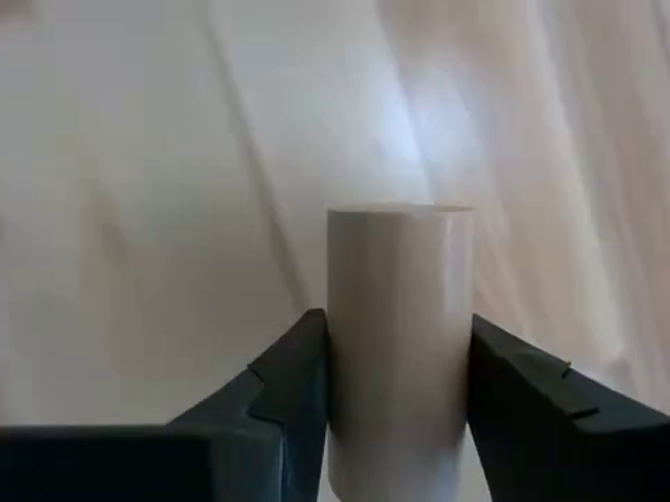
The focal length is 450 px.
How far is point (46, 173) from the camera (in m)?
0.125
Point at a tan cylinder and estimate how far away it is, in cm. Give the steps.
Location: (398, 297)
Opposite edges: (332, 353), (466, 353)
Size in the image = 466 - 332 = 134 px
Real size: about 2.5 cm
Depth = focal length * real size / size in the image = 450 * 2.5 / 134 = 8.4 cm
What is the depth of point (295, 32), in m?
0.125
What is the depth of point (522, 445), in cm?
7.0
